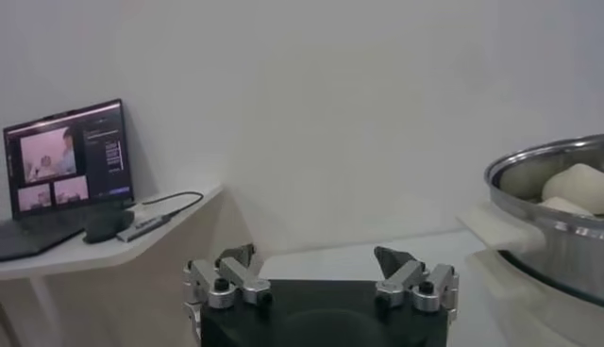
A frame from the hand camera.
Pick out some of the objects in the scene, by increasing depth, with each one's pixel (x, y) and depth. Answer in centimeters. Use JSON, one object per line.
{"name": "silver metal steamer pot", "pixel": [571, 255], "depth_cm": 24.9}
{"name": "white steamed bun", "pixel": [582, 186], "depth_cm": 37.0}
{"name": "black computer mouse", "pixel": [103, 227], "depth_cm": 51.4}
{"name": "black laptop", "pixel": [64, 169], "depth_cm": 79.1}

